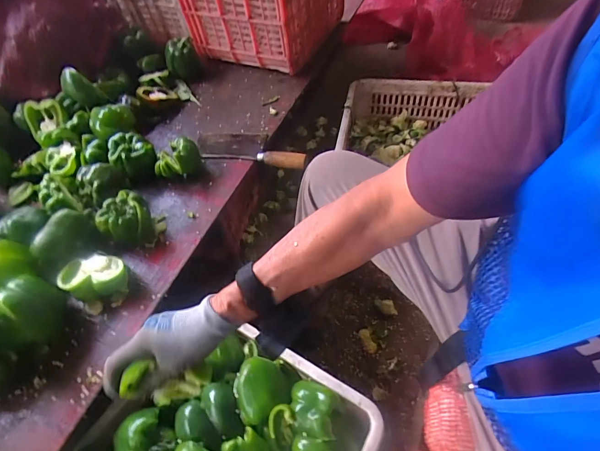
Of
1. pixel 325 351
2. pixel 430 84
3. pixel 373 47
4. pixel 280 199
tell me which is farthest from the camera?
pixel 373 47

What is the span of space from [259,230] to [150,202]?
0.394 m

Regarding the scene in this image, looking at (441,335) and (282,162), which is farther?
(282,162)

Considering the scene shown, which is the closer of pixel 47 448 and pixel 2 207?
pixel 47 448

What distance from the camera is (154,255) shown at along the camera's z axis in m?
0.631

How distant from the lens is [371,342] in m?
0.831

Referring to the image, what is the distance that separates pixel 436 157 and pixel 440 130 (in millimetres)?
26

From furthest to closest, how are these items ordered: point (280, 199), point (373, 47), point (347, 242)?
point (373, 47), point (280, 199), point (347, 242)

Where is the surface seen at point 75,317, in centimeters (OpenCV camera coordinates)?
(-36.5, 15.0, 57.3)

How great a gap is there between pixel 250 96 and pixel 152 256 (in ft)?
1.591

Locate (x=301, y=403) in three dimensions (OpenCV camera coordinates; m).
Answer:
(0.002, 0.257, 0.498)

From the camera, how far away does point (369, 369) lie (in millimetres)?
800

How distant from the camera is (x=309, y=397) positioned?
50.1cm

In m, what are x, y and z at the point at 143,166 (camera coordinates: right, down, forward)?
(-0.323, -0.120, 0.735)

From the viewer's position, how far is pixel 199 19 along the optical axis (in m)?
0.943

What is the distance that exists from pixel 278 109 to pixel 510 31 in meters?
1.179

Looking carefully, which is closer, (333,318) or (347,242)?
(347,242)

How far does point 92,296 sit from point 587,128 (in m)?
0.634

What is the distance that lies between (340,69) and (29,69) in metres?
0.988

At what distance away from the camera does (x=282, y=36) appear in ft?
2.839

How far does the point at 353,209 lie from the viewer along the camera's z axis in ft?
1.229

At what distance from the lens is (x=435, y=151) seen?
0.990 feet

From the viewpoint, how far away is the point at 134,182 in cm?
72.1
